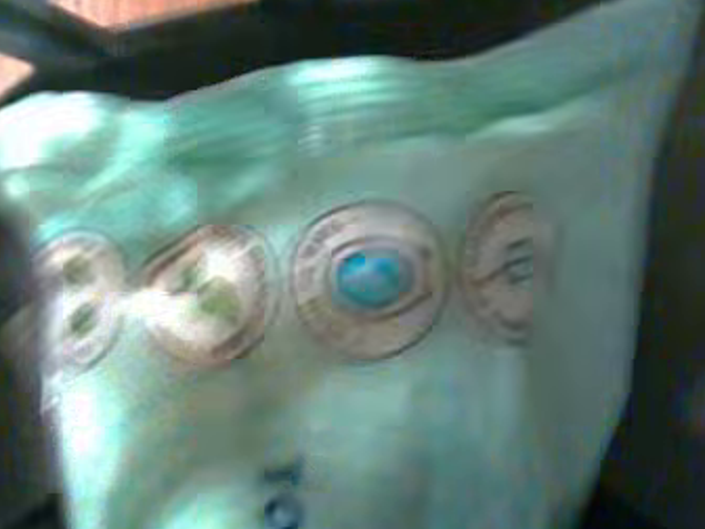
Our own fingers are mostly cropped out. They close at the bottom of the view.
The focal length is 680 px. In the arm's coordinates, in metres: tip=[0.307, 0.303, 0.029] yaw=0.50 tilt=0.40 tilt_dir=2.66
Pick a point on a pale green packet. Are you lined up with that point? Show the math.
Pale green packet: at (332, 393)
Where the gripper would land: (328, 509)
Error right in the image ≈ 0.006 m
Error up in the image ≈ 0.023 m
Image right, in the arm's axes = (cos(yaw), sin(yaw)) = (cos(0.50), sin(0.50)) = (0.878, 0.479)
Image up, in the arm's axes = (-sin(yaw), cos(yaw)) = (-0.479, 0.878)
Move = error right * image right + error up * image up = 0.006 * (0.878, 0.479) + 0.023 * (-0.479, 0.878) = (-0.006, 0.023) m
Target = tip + move = (0.307, 0.303) + (-0.006, 0.023) = (0.301, 0.326) m
Length of the move = sqrt((-0.006)^2 + 0.023^2) = 0.024 m
Lined up (within 0.02 m)? 0.024 >= 0.02, so no
